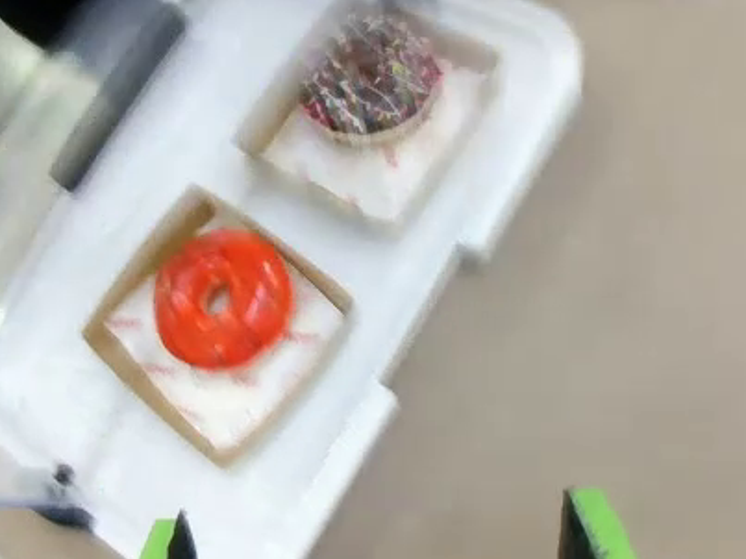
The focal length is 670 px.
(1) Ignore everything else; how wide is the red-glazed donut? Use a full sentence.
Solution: For the red-glazed donut, the width is 9.1 cm.
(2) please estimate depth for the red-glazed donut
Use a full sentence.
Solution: The distance between the lens and the red-glazed donut is 40.2 cm.
